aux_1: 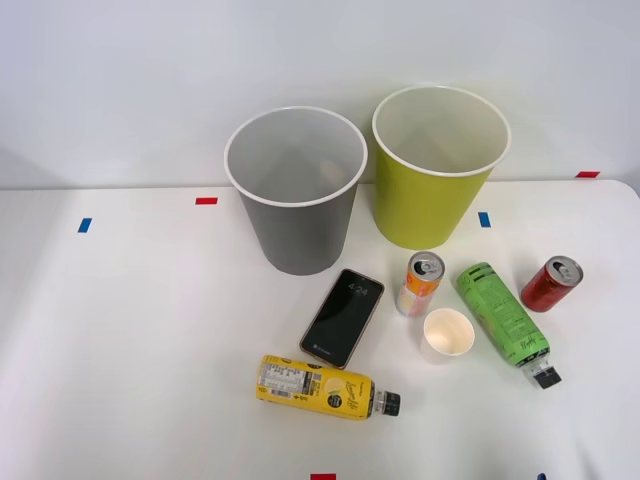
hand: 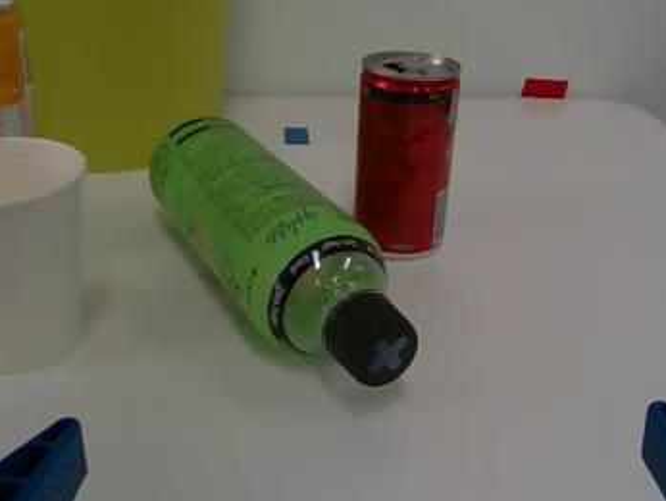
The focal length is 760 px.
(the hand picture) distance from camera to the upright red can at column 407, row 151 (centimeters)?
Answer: 38.7 cm
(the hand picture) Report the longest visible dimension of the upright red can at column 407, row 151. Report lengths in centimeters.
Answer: 11.2 cm
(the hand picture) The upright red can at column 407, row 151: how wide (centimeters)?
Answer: 5.0 cm
